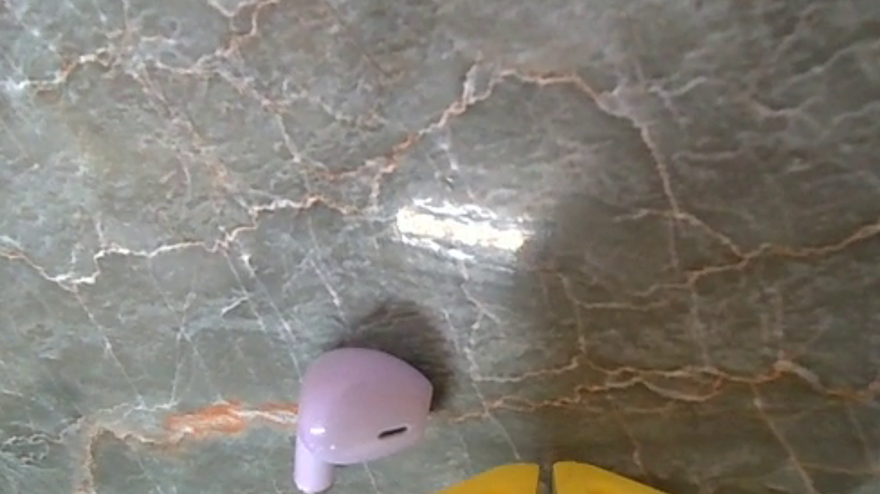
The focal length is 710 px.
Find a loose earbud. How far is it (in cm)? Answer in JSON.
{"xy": [361, 410], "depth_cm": 8.6}
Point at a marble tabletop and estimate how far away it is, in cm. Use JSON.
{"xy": [455, 226], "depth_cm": 8.1}
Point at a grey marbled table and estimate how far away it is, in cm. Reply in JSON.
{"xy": [774, 74], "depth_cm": 6.2}
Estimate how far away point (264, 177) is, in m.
0.088
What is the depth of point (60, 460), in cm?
13.7
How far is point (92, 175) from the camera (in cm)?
9.9
